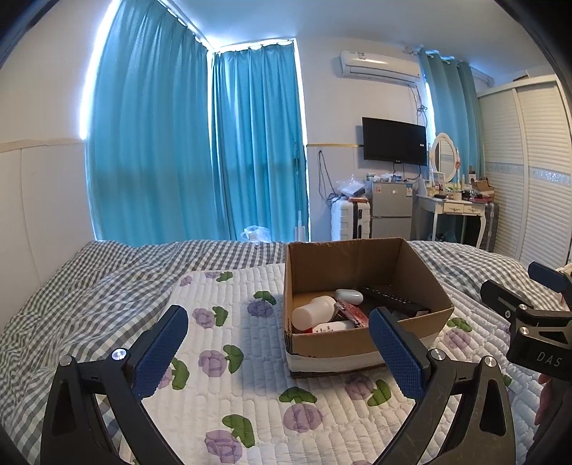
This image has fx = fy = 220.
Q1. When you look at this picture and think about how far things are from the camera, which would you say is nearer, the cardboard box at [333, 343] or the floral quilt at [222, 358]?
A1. the cardboard box

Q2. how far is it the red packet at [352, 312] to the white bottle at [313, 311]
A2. 6.4 cm

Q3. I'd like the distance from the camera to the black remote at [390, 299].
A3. 31.5 cm

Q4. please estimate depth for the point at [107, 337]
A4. 18.5 cm

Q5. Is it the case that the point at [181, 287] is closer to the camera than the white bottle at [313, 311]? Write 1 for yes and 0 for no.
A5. 0

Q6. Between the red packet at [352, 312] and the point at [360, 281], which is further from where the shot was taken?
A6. the point at [360, 281]

